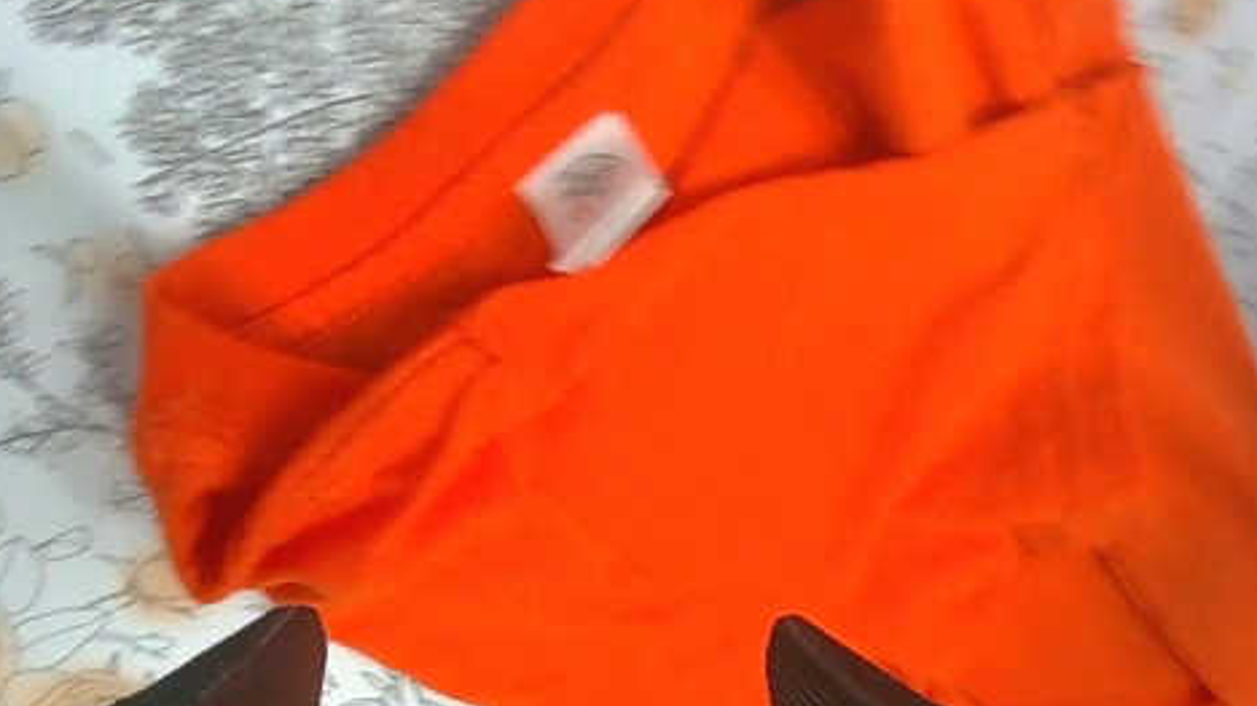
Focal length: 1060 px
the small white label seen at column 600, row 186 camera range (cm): 22.1
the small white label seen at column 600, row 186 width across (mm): 27
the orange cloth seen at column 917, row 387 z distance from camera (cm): 28.4
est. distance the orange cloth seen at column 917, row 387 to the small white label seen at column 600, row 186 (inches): 4.5
